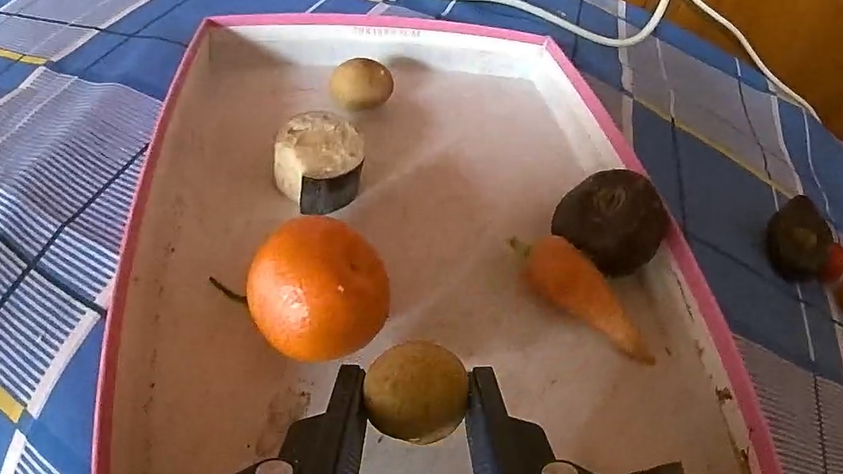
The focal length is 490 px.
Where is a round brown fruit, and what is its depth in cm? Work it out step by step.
Location: (415, 387)
Edges: (362, 392), (467, 392)
Size in pixels = 467 - 362 = 105 px
Physical size ~ 2.3 cm
Distance = focal length * physical size / size in pixels = 490 * 2.3 / 105 = 10.7 cm
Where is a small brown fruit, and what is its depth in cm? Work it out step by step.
Location: (362, 83)
Edges: (330, 89), (392, 78)
Size in pixels = sqrt((392 - 330)**2 + (89 - 78)**2) = 63 px
Physical size ~ 2.8 cm
Distance = focal length * physical size / size in pixels = 490 * 2.8 / 63 = 21.8 cm
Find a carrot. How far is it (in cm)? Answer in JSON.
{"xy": [583, 294], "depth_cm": 15.5}
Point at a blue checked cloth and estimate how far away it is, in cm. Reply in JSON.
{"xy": [24, 144], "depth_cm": 17.8}
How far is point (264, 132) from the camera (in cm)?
19.9
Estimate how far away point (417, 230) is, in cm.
18.0
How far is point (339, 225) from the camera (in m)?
0.134
